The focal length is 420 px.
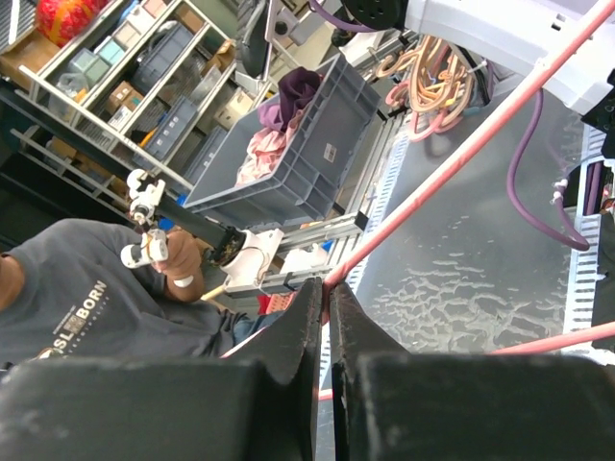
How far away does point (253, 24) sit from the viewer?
56.4 cm

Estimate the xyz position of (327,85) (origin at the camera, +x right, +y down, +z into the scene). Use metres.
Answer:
(0.049, -0.349, 1.004)

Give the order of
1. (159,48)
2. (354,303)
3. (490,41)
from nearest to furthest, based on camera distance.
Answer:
(354,303) → (490,41) → (159,48)

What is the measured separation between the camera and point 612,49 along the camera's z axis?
0.33m

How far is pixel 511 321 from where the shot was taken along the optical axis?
1.464 feet

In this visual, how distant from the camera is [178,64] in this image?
3622 mm

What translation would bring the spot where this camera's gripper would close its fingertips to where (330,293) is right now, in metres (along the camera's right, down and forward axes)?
(0.001, 0.000, -0.019)

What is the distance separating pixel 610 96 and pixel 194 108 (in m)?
3.70

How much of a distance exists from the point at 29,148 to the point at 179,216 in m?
3.53

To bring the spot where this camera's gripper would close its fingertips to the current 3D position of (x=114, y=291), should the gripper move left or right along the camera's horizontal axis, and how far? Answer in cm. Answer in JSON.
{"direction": "left", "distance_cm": 42.9}

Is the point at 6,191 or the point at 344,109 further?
the point at 6,191

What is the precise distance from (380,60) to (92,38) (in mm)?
2947

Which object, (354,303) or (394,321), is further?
(394,321)

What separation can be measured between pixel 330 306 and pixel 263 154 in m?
0.90

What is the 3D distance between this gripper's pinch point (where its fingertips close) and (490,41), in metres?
0.33

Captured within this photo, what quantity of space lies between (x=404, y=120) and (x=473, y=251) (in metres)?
0.47

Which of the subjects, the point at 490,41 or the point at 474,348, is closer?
the point at 490,41

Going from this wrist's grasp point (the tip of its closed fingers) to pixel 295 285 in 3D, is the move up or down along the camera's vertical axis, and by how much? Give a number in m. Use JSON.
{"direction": "down", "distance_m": 0.091}

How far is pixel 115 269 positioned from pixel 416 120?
727 mm

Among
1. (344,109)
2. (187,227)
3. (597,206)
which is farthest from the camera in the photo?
(344,109)

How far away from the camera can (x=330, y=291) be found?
0.13 m

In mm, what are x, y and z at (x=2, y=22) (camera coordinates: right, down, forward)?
(-2182, -1492, 3114)

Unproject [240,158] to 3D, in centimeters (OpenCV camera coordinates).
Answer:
(-22.4, -24.3, 143.2)

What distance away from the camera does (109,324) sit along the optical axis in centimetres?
91.7

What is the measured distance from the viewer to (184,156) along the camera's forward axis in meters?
3.81

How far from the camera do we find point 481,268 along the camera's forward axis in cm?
51.8

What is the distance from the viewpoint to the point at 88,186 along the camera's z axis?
382.7cm
